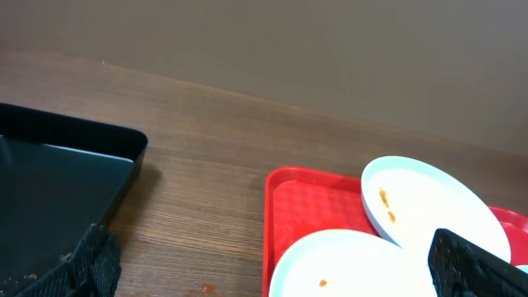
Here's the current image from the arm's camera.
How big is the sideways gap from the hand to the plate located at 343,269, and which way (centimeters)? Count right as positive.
6.9
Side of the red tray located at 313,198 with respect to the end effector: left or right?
right
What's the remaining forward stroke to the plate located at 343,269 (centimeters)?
14.6
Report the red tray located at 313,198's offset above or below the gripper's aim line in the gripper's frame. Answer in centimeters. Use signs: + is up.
-16.9
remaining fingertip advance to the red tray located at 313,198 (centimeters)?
24.5
